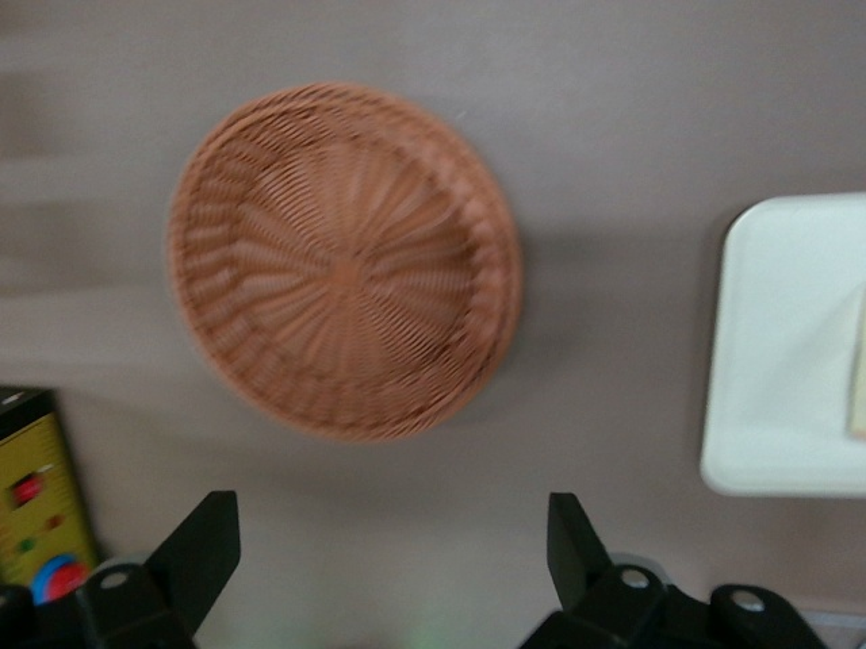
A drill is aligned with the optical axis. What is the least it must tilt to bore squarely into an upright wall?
~69°
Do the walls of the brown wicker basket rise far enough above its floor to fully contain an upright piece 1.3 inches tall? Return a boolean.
True
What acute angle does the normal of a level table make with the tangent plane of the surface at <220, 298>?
~38°
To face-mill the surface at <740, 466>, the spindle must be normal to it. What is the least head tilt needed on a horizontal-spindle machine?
~82°
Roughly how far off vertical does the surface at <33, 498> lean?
~3°
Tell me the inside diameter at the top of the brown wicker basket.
~10.8 inches
